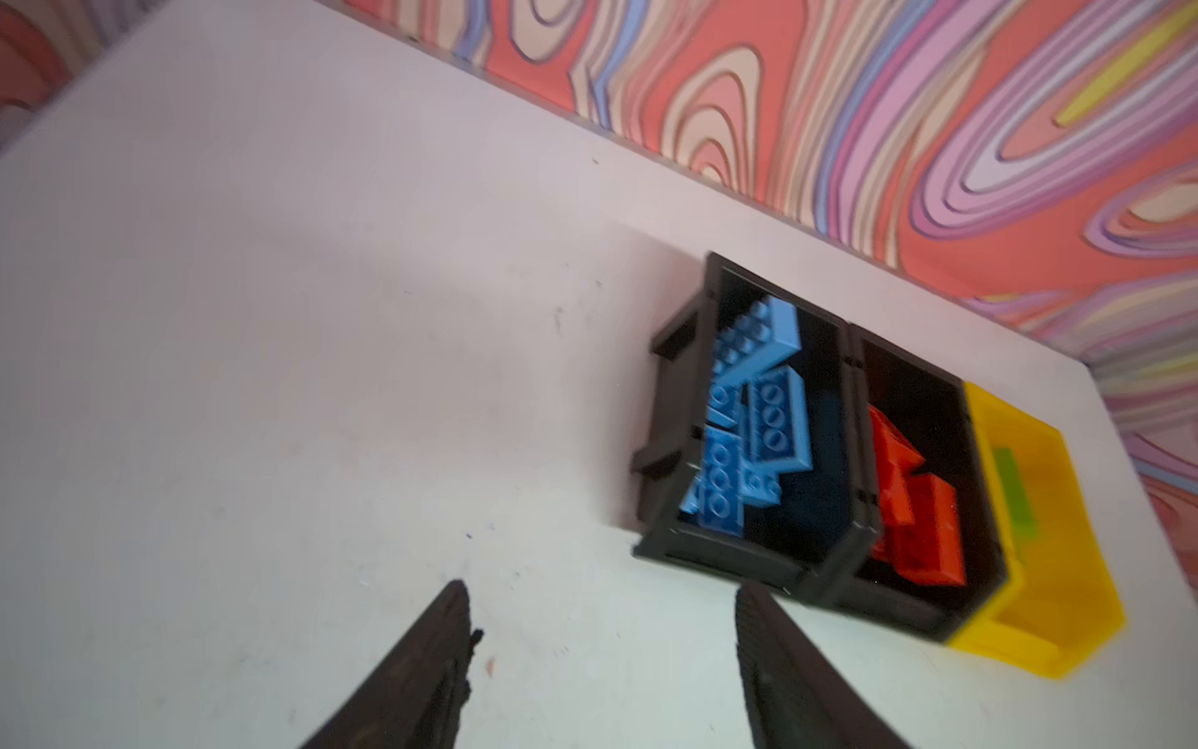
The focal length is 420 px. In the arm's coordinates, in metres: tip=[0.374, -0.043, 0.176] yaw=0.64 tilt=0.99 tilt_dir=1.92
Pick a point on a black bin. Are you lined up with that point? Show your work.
Black bin: pixel (808, 539)
Spot straight below the gripper: (480, 598)
Error right in the picture ≈ 0.188 m
Error up in the picture ≈ 0.030 m
Picture right, in the arm's axes = (cos(yaw), sin(yaw)) = (cos(0.64), sin(0.64)) = (0.802, 0.597)
Picture up, in the arm's axes = (-sin(yaw), cos(yaw)) = (-0.597, 0.802)
Move = error right × picture right + error up × picture up = 0.188 × (0.802, 0.597) + 0.030 × (-0.597, 0.802) = (0.133, 0.136) m
Target = tip + move = (0.374, -0.043) + (0.133, 0.136) = (0.507, 0.093) m
Length of the move = √(0.133² + 0.136²) = 0.190 m
Lined up (within 0.02 m)? 0.190 ≥ 0.02, so no
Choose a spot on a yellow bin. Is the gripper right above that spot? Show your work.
Yellow bin: pixel (1046, 620)
Spot straight below the gripper: (480, 598)
Error right in the picture ≈ 0.435 m
Error up in the picture ≈ -0.017 m
Picture right, in the arm's axes = (cos(yaw), sin(yaw)) = (cos(0.64), sin(0.64)) = (0.802, 0.597)
Picture up, in the arm's axes = (-sin(yaw), cos(yaw)) = (-0.597, 0.802)
Move = error right × picture right + error up × picture up = 0.435 × (0.802, 0.597) + (-0.017) × (-0.597, 0.802) = (0.359, 0.246) m
Target = tip + move = (0.374, -0.043) + (0.359, 0.246) = (0.733, 0.203) m
Length of the move = √(0.359² + 0.246²) = 0.435 m
Lined up (within 0.02 m)? 0.435 ≥ 0.02, so no
